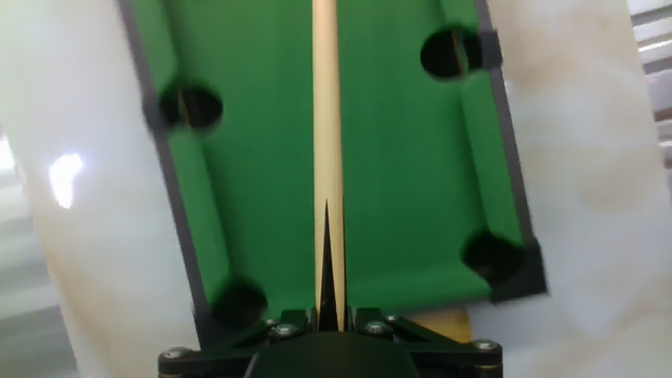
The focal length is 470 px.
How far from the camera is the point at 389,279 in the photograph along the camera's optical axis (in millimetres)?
333

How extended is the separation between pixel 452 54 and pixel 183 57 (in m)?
0.183

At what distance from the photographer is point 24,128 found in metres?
0.370

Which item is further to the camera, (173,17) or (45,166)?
(45,166)

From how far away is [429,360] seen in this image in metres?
0.119

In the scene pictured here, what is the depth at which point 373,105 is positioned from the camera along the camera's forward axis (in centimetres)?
32.9

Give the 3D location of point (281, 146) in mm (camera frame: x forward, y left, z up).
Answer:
(325, 39, 26)

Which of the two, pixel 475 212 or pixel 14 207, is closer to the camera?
pixel 475 212

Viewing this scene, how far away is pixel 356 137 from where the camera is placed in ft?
1.077

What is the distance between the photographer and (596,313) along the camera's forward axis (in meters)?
0.404

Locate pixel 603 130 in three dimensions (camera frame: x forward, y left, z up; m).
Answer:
(0.395, -0.219, 0.045)

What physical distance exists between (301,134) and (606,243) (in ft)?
0.900

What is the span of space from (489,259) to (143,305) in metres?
0.270

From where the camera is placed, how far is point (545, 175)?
39.4cm

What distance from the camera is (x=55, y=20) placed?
0.367 m

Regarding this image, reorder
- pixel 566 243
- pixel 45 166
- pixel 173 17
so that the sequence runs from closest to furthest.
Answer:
pixel 173 17
pixel 45 166
pixel 566 243

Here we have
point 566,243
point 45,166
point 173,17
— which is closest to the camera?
point 173,17

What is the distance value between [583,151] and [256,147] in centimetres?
26.8

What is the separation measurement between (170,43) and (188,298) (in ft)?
0.650

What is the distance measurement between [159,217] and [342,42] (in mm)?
199

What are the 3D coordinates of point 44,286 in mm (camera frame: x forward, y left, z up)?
(376, 233, -80)

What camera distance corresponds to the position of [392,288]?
1.087ft

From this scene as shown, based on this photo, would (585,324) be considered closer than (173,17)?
No
